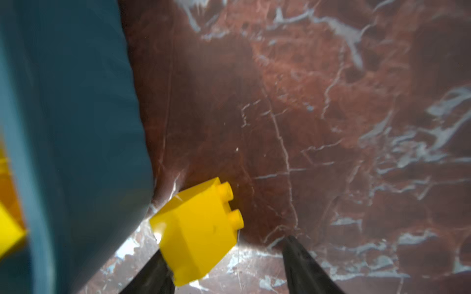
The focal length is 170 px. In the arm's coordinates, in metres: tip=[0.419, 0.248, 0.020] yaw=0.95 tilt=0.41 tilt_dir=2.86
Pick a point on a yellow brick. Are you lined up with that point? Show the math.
Yellow brick: pixel (199, 229)
Spot straight below the gripper: (227, 242)
Offset right in the picture: about -0.010 m
Offset up in the picture: about 0.017 m
Picture right, in the arm's axes = (cos(yaw), sin(yaw)) = (cos(0.95), sin(0.95)) = (0.582, 0.813)
Picture up, in the arm's axes = (-sin(yaw), cos(yaw)) = (-0.813, 0.582)
Move = offset right * picture right + offset up * picture up = -0.010 * (0.582, 0.813) + 0.017 * (-0.813, 0.582) = (-0.020, 0.002) m
Goal = tip + move = (0.419, 0.248) + (-0.020, 0.002) = (0.399, 0.250) m
Length of the move = sqrt((-0.020)^2 + 0.002^2) = 0.02010 m
Lined up (within 0.02 m)? 0.02010 >= 0.02, so no
